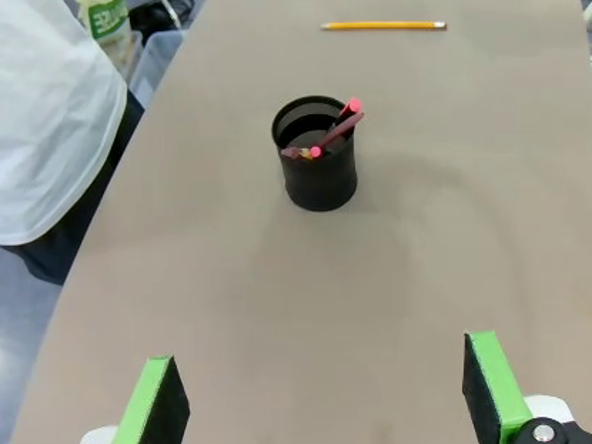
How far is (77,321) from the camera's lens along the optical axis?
546mm

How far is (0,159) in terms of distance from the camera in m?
0.639

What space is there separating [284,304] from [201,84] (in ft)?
1.123

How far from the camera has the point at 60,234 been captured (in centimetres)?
81.6

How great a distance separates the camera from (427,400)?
463 mm

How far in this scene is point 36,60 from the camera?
62.0 centimetres

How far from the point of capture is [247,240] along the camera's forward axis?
0.570 m

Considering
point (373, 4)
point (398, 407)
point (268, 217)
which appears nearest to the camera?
point (398, 407)

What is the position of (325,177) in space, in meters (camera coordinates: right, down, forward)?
(0.030, -0.045, 0.520)

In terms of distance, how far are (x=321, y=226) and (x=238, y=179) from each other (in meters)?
0.119

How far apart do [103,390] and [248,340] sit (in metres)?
0.168

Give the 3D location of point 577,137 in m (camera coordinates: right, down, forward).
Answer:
(0.352, -0.105, 0.578)

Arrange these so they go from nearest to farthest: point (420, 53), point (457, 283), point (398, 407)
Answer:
point (398, 407) → point (457, 283) → point (420, 53)

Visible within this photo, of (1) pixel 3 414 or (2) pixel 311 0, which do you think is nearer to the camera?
(2) pixel 311 0

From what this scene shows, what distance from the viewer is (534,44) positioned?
0.660m

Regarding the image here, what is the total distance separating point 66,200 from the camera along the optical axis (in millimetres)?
752

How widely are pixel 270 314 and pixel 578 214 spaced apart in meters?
0.363

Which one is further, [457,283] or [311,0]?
[311,0]

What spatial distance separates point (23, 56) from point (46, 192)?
21.0 cm

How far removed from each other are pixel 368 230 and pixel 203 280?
18.7 centimetres

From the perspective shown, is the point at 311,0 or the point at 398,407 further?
the point at 311,0

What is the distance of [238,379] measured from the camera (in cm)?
49.7

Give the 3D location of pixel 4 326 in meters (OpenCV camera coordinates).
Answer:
(-1.028, 0.369, 1.607)
